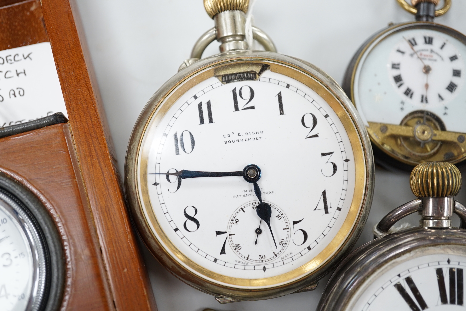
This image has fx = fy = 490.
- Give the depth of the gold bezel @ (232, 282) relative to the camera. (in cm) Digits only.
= 13.5
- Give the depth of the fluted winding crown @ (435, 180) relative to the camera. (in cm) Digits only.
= 12.9
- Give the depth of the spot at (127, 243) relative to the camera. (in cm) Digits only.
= 12.8
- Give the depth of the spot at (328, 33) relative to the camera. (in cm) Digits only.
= 16.9
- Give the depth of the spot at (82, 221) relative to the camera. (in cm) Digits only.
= 12.6
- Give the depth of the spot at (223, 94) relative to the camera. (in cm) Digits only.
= 13.9
